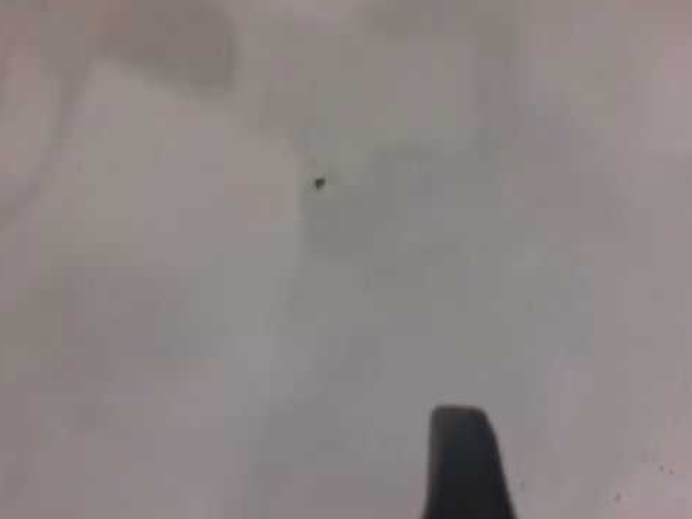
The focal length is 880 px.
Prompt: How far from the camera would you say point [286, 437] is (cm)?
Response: approximately 32.6 centimetres

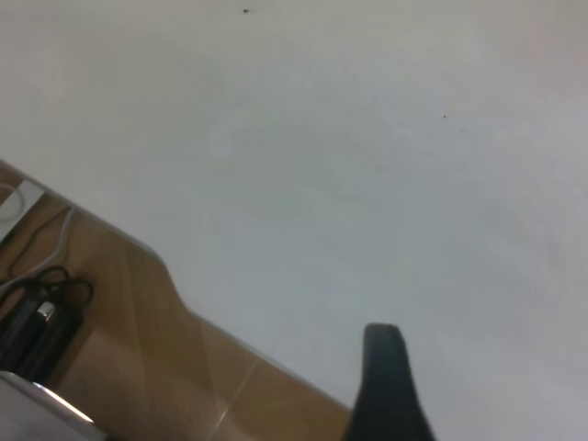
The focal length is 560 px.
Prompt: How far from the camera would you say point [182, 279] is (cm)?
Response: approximately 43.2 centimetres

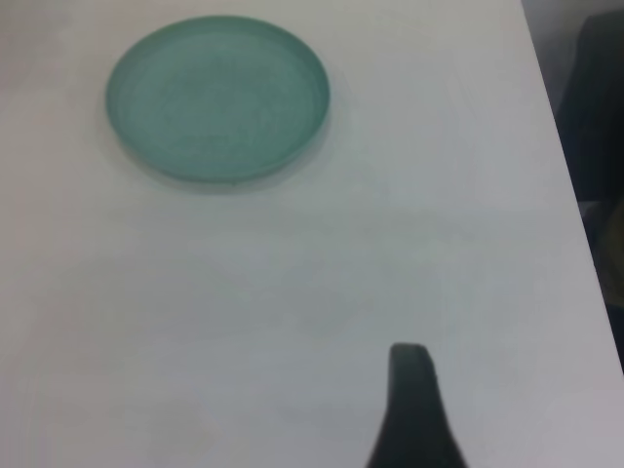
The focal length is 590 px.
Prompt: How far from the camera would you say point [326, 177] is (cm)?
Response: approximately 53.1 centimetres

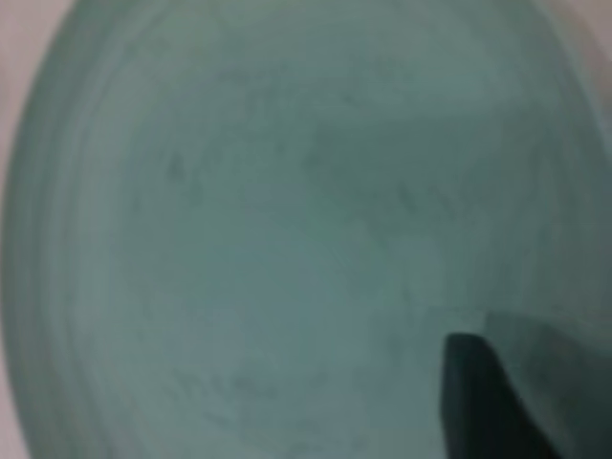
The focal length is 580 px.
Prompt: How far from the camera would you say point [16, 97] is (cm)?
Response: approximately 21.5 centimetres

